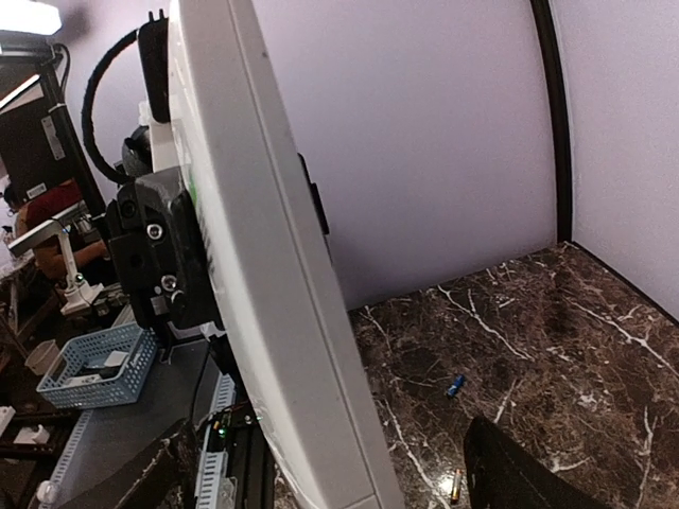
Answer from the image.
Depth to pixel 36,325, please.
About 264.9 cm.
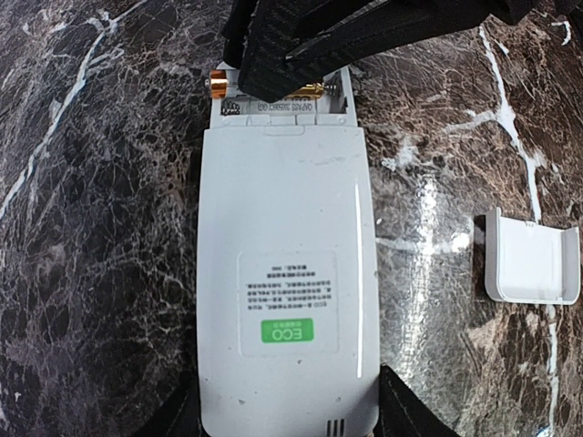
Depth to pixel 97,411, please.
About 9.1 cm.
